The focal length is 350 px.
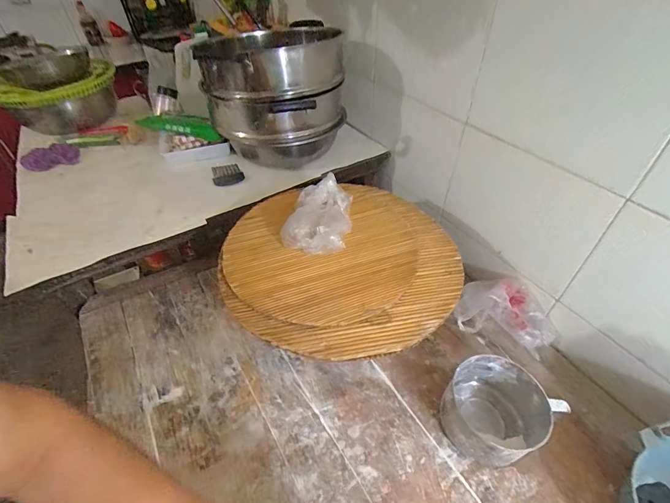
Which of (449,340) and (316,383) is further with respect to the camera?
(449,340)

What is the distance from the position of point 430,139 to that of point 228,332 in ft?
2.31

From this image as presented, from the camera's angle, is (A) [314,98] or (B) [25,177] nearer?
(A) [314,98]

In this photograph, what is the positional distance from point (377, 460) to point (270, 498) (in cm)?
16.8

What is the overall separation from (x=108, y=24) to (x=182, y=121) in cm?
113.9

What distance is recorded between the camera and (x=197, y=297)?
755mm

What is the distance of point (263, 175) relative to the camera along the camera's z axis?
908 millimetres

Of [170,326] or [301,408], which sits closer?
[301,408]

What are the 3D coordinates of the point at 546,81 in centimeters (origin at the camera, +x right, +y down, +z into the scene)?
(44.5, -35.8, 72.8)

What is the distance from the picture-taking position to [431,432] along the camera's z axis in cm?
56.6

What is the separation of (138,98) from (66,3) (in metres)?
1.00

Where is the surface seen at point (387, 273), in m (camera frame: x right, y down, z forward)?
(0.092, 0.038, 0.608)

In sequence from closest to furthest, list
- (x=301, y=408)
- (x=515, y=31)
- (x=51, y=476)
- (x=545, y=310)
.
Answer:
(x=51, y=476)
(x=301, y=408)
(x=515, y=31)
(x=545, y=310)

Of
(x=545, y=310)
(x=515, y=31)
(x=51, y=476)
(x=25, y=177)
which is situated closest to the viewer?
(x=51, y=476)

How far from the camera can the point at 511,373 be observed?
0.59m

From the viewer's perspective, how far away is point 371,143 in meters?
1.24

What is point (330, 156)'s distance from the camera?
1.24 meters

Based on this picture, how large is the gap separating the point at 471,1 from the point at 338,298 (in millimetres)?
740

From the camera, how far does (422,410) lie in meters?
0.59

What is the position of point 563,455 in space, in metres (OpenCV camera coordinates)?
(0.361, 0.323, 0.547)

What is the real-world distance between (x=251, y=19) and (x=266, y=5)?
0.298ft

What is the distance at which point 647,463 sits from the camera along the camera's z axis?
517 mm

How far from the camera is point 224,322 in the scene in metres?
0.71
